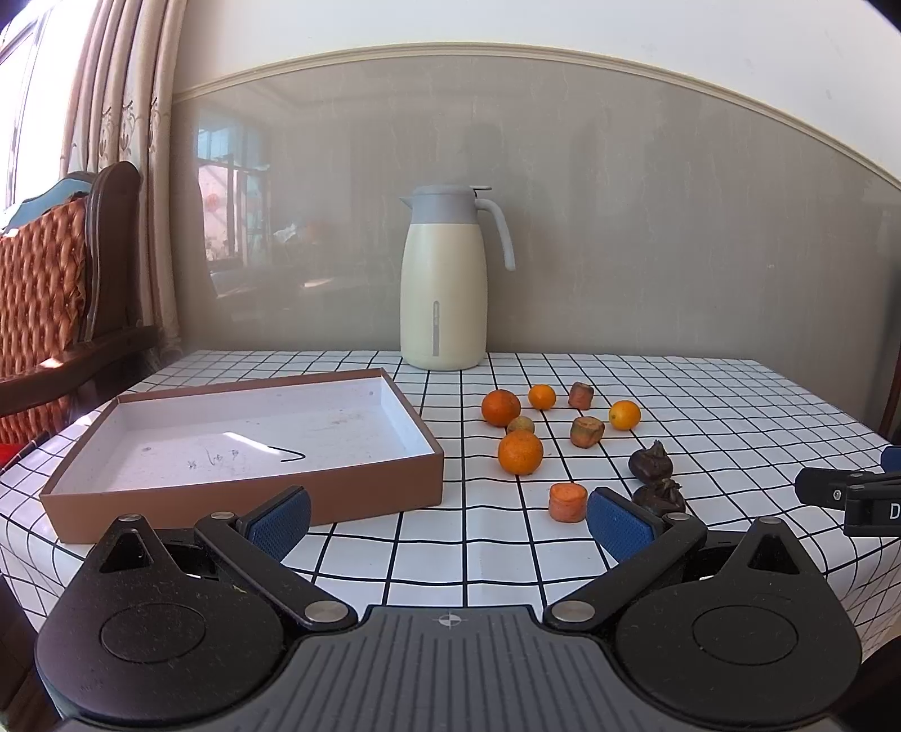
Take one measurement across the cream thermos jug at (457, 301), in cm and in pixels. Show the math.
Real size ≈ 27.1 cm
Edge pixels: (457, 185), (457, 370)
Size in pixels = 370 - 185 = 185 px
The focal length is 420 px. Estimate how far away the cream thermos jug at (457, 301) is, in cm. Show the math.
Depth = focal length × real size / size in pixels = 420 × 27.1 / 185 = 61.5 cm
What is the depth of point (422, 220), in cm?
56.9
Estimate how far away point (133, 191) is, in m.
0.583
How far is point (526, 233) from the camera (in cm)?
68.4
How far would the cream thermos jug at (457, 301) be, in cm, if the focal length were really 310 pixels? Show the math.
Depth = focal length × real size / size in pixels = 310 × 27.1 / 185 = 45.4 cm
